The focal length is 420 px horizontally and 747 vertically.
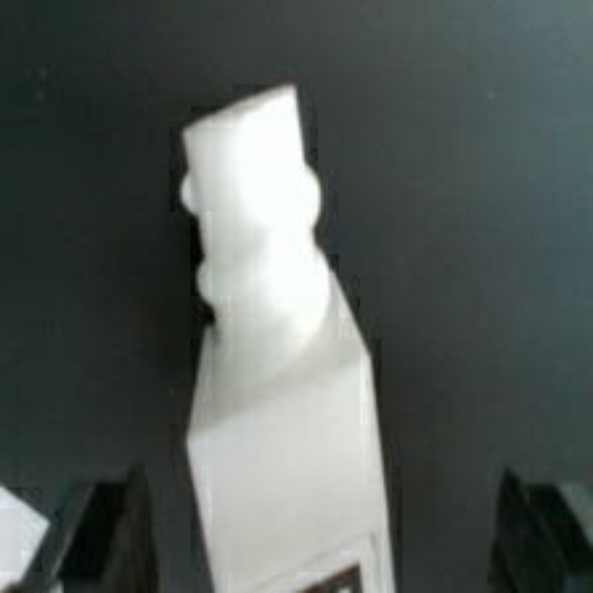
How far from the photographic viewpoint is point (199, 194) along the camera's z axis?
0.072 meters

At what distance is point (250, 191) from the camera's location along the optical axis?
6.5cm

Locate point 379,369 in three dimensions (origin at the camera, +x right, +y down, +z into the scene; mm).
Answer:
(19, 11, 103)

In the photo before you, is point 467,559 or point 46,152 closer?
point 46,152

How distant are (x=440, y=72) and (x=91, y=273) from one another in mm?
80

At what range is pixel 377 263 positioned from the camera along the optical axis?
98 millimetres

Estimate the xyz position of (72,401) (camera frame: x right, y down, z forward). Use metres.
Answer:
(-0.051, 0.014, 0.094)

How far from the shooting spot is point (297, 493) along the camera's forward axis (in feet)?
0.238

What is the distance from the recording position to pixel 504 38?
0.306 ft

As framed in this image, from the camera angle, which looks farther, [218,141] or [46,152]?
[46,152]

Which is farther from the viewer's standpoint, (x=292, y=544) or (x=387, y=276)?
(x=387, y=276)

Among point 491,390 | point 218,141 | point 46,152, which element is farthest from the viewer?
point 491,390

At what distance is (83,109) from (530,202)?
101 millimetres

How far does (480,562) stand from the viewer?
0.378 ft

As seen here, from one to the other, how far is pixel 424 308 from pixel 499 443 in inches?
1.22

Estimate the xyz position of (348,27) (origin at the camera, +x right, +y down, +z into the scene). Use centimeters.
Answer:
(1.0, -3.1, 8.9)

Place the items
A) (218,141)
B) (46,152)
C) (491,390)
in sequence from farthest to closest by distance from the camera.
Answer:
(491,390)
(46,152)
(218,141)

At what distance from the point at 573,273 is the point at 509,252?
0.018 meters

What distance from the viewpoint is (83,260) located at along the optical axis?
9.0 cm

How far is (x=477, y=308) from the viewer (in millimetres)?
103

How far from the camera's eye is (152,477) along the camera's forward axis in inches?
3.93

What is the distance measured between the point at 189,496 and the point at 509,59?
0.094 m
